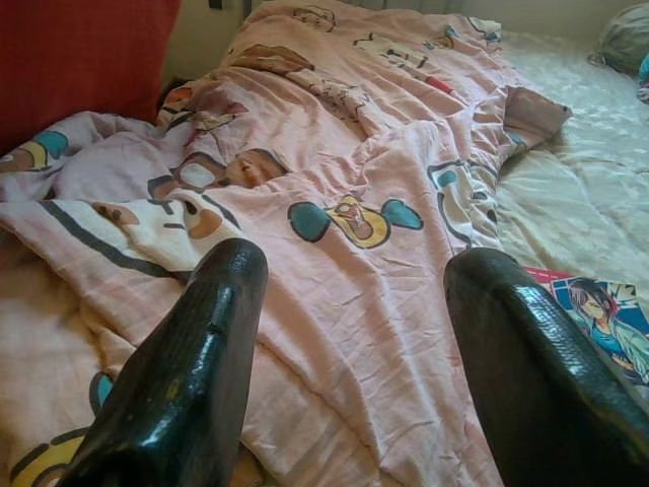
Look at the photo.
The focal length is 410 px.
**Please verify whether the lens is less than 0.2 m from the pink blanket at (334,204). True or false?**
false

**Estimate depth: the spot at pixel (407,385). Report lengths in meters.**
0.311 m

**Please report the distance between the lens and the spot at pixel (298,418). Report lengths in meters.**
0.267 m

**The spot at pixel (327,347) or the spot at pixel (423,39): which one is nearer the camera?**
the spot at pixel (327,347)

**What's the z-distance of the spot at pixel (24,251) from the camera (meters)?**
0.246 m

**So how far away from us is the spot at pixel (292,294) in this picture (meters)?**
0.306 m

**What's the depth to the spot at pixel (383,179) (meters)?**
0.477 m

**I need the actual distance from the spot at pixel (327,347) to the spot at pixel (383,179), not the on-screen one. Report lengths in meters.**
0.246 m

